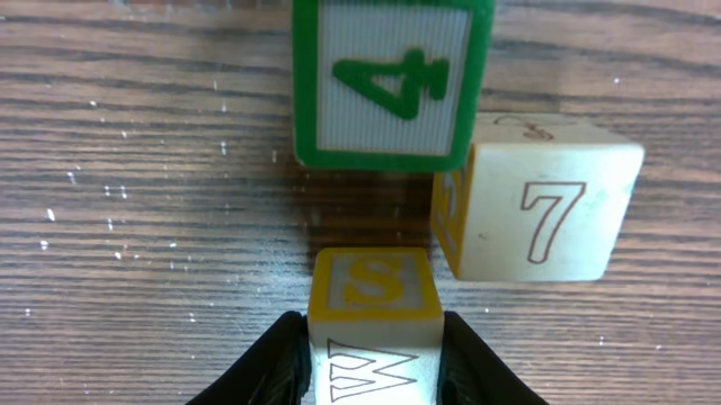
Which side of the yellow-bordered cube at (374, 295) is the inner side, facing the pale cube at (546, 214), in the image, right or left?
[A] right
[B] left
A
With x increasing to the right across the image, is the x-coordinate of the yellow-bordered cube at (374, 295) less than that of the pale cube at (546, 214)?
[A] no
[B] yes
B
